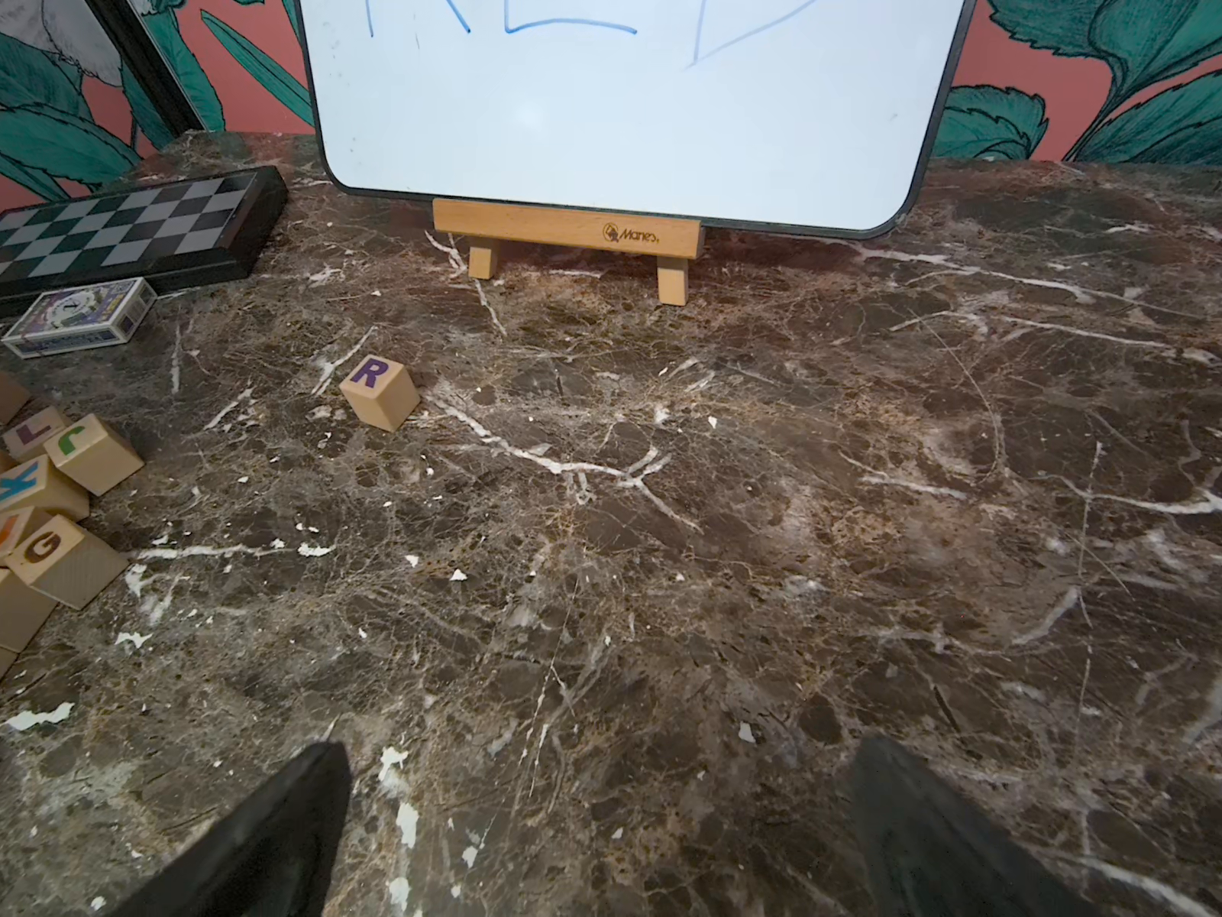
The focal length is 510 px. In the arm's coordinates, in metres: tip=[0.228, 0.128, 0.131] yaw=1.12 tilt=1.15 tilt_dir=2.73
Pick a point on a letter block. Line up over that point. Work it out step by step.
Letter block: at (382, 393)
Spot straight below the gripper: (627, 844)
Error right in the picture ~ -0.138 m
Error up in the picture ~ 0.208 m
Picture right, in the arm's axes = (cos(yaw), sin(yaw)) = (cos(1.12), sin(1.12)) = (0.436, 0.900)
Picture up, in the arm's axes = (-sin(yaw), cos(yaw)) = (-0.900, 0.436)
Move = error right * picture right + error up * picture up = -0.138 * (0.436, 0.900) + 0.208 * (-0.900, 0.436) = (-0.247, -0.034) m
New position = tip + move = (0.228, 0.128) + (-0.247, -0.034) = (-0.019, 0.094) m
Length of the move = sqrt((-0.247)**2 + (-0.034)**2) = 0.249 m
Lined up already (within 0.02 m)? 0.249 >= 0.02, so no
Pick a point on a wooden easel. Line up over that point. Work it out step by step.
Wooden easel: at (662, 237)
Spot straight below the gripper: (627, 844)
Error right in the picture ~ 0.036 m
Error up in the picture ~ 0.292 m
Picture right, in the arm's axes = (cos(yaw), sin(yaw)) = (cos(1.12), sin(1.12)) = (0.436, 0.900)
Picture up, in the arm's axes = (-sin(yaw), cos(yaw)) = (-0.900, 0.436)
Move = error right * picture right + error up * picture up = 0.036 * (0.436, 0.900) + 0.292 * (-0.900, 0.436) = (-0.247, 0.160) m
New position = tip + move = (0.228, 0.128) + (-0.247, 0.160) = (-0.019, 0.288) m
Length of the move = sqrt((-0.247)**2 + 0.160**2) = 0.294 m
Lined up already (within 0.02 m)? 0.294 >= 0.02, so no
